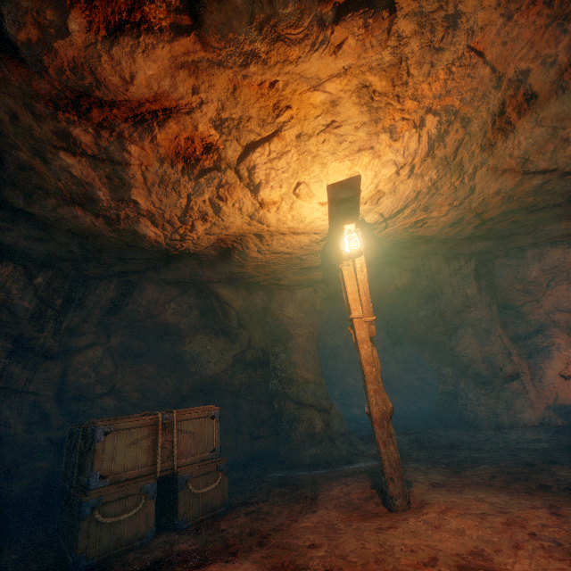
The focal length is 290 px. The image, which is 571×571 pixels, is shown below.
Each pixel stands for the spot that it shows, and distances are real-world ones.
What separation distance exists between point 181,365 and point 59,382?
2.99m

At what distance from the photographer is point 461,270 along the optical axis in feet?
29.4

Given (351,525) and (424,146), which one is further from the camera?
(424,146)

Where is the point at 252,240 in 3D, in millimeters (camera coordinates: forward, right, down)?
(5801, -662, -915)

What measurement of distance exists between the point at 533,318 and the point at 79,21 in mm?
13064

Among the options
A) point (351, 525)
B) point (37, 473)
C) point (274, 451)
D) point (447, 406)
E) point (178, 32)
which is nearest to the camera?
point (178, 32)

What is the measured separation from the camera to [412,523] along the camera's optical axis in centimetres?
355

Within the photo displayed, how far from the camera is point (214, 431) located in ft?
17.3

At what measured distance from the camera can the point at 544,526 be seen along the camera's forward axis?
125 inches

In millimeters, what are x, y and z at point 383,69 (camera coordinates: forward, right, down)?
(3295, 1127, -2497)

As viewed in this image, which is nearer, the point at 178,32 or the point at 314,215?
the point at 178,32

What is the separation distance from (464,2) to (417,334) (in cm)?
1024

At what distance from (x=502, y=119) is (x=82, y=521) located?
8344 millimetres

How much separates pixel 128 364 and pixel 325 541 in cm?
686

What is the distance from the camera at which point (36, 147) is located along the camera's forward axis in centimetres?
350

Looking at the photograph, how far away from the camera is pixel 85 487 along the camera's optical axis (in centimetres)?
401

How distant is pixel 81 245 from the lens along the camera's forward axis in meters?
5.81

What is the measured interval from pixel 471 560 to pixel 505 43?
18.9 feet

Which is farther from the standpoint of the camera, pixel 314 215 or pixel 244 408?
pixel 244 408

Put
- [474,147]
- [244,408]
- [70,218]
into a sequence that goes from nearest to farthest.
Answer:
1. [70,218]
2. [474,147]
3. [244,408]

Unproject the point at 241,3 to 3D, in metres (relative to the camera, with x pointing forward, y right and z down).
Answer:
(2.27, -0.35, -2.25)

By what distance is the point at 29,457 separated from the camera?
638 cm

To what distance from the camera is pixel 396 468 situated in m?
4.23
